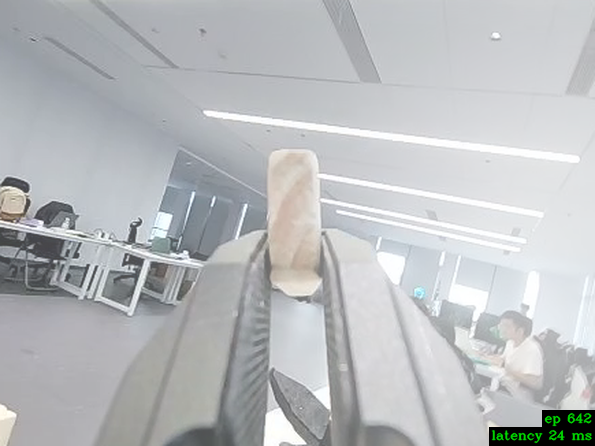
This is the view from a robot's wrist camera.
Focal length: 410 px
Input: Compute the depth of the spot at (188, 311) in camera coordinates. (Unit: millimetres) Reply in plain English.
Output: The spot at (188, 311) appears at a camera distance of 68 millimetres.
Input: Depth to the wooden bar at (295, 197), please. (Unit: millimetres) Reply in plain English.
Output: In this image, the depth of the wooden bar at (295, 197) is roughly 96 millimetres.
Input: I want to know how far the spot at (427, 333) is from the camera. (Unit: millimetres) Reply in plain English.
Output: The camera depth at the spot at (427, 333) is 62 millimetres.
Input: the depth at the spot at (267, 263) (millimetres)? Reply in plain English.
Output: In camera coordinates, the spot at (267, 263) has a depth of 93 millimetres.
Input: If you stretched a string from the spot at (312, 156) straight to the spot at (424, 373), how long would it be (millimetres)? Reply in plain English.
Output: From the spot at (312, 156) to the spot at (424, 373) it is 60 millimetres.
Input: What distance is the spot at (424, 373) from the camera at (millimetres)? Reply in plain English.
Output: The spot at (424, 373) has a depth from the camera of 56 millimetres.
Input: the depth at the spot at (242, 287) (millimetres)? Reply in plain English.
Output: Seen from the camera, the spot at (242, 287) lies at a depth of 73 millimetres.
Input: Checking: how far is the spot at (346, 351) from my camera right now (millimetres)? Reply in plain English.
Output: The range from the camera to the spot at (346, 351) is 60 millimetres.
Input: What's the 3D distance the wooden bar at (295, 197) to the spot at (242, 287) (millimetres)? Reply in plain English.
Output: Straight-line distance, the wooden bar at (295, 197) to the spot at (242, 287): 31 millimetres.
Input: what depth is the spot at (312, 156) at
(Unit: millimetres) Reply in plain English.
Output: From the lens, the spot at (312, 156) is about 102 millimetres away.
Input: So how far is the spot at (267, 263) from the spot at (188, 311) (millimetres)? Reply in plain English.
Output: The spot at (188, 311) lies at a distance from the spot at (267, 263) of about 28 millimetres.
